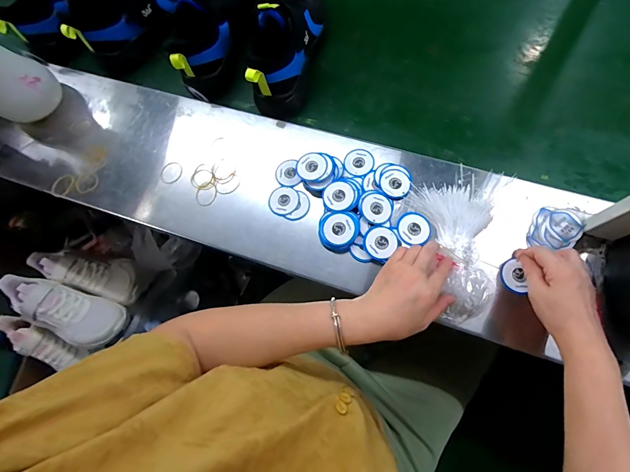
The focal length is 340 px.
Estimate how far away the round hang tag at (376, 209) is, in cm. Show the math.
Opposite edges: (358, 206), (393, 206)
Actual span ≈ 5.1 cm
Span in pixels = 393 - 358 = 35 px
Depth = focal length * actual span / span in pixels = 340 * 5.1 / 35 = 49.5 cm
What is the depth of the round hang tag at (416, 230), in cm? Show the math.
Opposite edges: (396, 228), (432, 228)
Actual span ≈ 5.2 cm
Span in pixels = 432 - 396 = 36 px
Depth = focal length * actual span / span in pixels = 340 * 5.2 / 36 = 49.1 cm
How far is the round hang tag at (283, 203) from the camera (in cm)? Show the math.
Opposite edges: (268, 201), (299, 201)
Actual span ≈ 4.8 cm
Span in pixels = 299 - 268 = 31 px
Depth = focal length * actual span / span in pixels = 340 * 4.8 / 31 = 52.6 cm
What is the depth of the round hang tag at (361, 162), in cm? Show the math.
Opposite edges: (343, 162), (374, 162)
Actual span ≈ 4.9 cm
Span in pixels = 374 - 343 = 31 px
Depth = focal length * actual span / span in pixels = 340 * 4.9 / 31 = 53.7 cm
